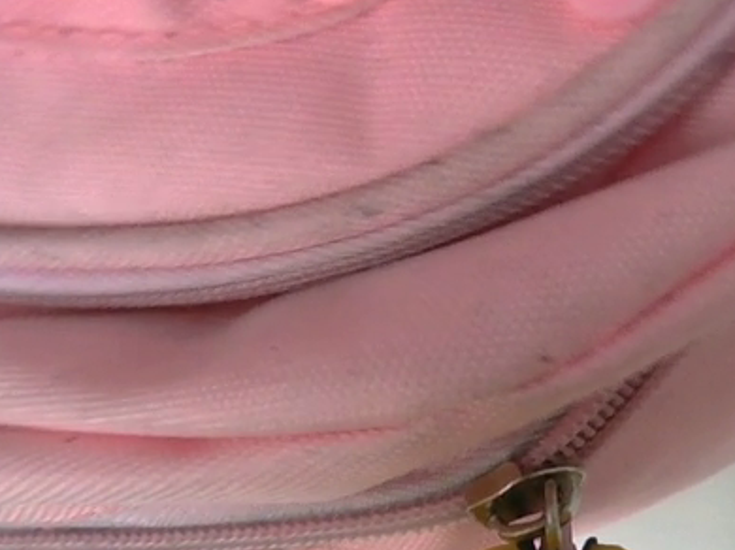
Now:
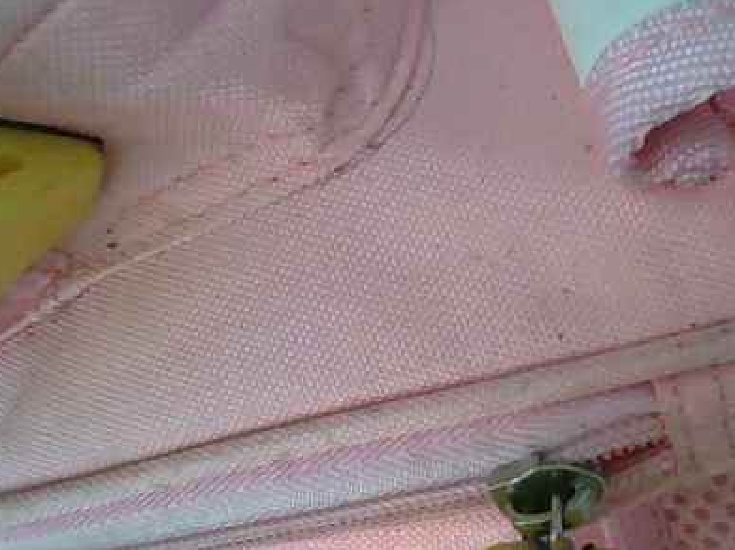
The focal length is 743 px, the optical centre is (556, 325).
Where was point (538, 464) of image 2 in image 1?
moved
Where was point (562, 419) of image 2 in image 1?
moved
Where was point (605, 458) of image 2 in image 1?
moved
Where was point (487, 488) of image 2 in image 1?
moved
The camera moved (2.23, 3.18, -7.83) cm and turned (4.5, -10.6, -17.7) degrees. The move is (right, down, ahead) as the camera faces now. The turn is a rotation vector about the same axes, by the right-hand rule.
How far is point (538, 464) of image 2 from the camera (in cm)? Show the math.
In image 1: it moved, so can't triangulate
Depth by eye ≈ 8.6 cm
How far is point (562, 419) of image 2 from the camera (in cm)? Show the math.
In image 1: it moved, so can't triangulate
Depth by eye ≈ 8.6 cm
